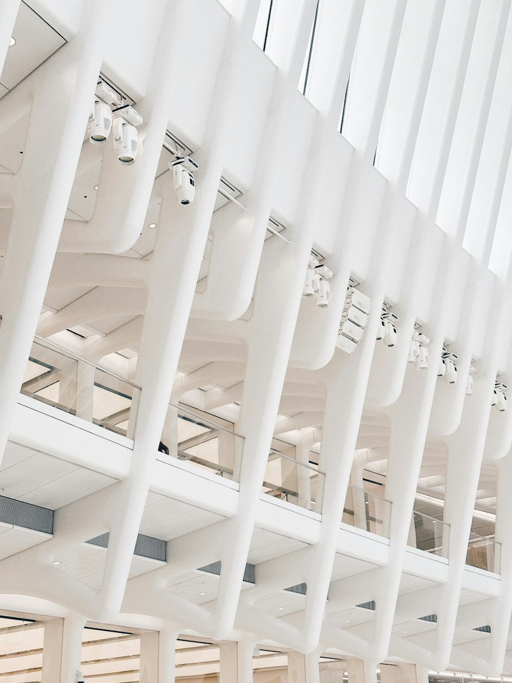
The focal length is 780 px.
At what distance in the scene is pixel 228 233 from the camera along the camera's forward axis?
11.7 metres

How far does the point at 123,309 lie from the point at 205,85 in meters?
5.54

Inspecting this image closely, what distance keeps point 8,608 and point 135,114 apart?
33.5 feet

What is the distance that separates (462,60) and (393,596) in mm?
9954

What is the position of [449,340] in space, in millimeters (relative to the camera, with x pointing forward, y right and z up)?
(16726, 4141, 11)

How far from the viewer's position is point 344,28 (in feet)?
39.9

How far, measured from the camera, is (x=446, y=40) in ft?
50.2

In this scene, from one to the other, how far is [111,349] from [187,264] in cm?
817

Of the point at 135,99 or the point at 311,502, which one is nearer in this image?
the point at 135,99

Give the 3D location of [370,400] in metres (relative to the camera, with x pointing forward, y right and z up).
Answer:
(14.96, 2.19, -1.13)

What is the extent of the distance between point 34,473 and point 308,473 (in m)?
5.24

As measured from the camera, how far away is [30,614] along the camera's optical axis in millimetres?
15457

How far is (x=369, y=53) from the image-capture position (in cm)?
1394

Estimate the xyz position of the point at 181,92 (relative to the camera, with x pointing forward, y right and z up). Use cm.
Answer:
(1056, -100, 335)

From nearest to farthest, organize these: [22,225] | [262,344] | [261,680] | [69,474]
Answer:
[22,225]
[69,474]
[262,344]
[261,680]

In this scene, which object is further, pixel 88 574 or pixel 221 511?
pixel 88 574

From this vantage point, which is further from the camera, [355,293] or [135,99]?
[355,293]

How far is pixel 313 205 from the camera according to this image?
40.2 feet

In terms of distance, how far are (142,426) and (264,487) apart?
14.1ft

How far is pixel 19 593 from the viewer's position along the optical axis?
11.7 m

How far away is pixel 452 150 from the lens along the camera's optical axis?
53.1 ft

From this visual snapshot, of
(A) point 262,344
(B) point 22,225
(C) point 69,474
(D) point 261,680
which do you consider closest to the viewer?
(B) point 22,225

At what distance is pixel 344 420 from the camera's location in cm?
1349
